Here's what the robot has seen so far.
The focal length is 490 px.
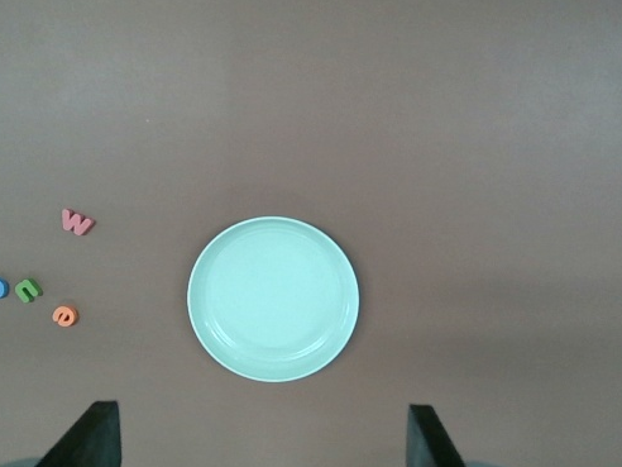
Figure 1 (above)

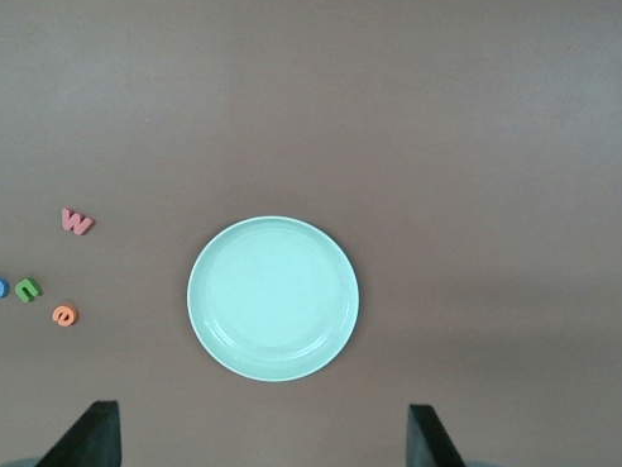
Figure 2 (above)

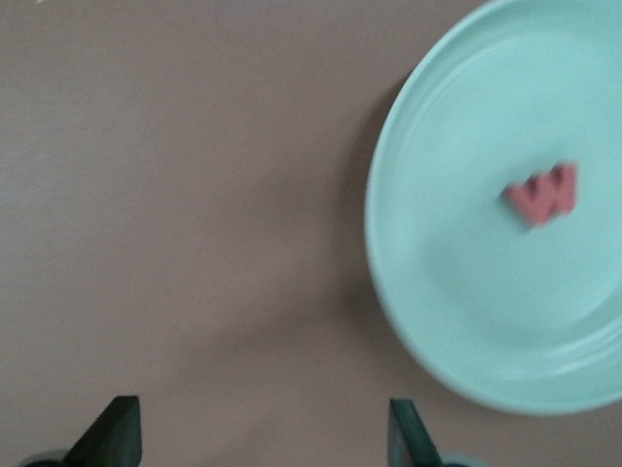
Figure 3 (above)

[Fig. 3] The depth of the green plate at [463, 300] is 24.3 centimetres.
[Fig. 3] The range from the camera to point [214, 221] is 22.9 centimetres.
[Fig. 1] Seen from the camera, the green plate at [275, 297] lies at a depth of 58.4 centimetres.
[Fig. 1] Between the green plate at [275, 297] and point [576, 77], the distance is 42.2 centimetres.
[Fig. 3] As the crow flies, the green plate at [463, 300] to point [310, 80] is 13.0 centimetres.
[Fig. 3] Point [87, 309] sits 22.6 centimetres from the camera.
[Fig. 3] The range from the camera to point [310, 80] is 22.6 centimetres.
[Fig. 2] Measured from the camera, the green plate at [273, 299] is 58.4 centimetres away.
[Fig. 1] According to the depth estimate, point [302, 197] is 56.9 centimetres from the camera.
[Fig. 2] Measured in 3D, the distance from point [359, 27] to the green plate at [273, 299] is 32.4 centimetres.
